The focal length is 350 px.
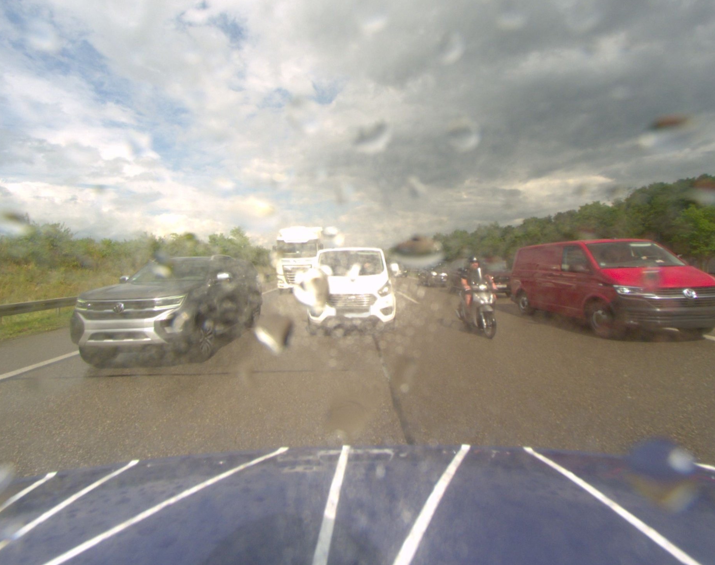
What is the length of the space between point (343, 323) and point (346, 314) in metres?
0.42

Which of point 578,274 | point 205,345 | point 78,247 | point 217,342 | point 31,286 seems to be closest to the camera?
point 205,345

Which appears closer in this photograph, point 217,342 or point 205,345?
point 205,345

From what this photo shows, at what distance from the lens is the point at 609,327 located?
6588mm

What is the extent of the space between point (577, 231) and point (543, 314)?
58.1 m

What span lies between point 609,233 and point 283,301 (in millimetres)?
59131

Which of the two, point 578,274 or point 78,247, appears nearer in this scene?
point 578,274

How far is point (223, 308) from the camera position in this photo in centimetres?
685

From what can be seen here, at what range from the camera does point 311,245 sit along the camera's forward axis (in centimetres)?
2040

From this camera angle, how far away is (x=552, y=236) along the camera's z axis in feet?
220

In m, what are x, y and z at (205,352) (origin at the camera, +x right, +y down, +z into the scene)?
(-2.55, 1.15, 5.87)

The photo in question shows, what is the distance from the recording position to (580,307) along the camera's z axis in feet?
23.7

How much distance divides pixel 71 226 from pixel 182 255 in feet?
63.7

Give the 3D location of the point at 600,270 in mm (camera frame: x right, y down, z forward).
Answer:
(4631, -234, 6900)

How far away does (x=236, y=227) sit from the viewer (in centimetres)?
6302

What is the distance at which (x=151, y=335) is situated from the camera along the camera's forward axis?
4950 millimetres

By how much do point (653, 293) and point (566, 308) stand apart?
5.90ft

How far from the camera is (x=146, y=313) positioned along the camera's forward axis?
4.98 m

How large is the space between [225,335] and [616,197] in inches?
2416

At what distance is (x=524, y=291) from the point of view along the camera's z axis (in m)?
9.60

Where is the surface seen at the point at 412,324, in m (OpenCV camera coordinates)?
(1.43, 1.10, 9.45)

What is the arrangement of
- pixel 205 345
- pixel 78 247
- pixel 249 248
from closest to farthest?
pixel 205 345 < pixel 78 247 < pixel 249 248

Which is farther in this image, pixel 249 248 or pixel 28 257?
pixel 249 248
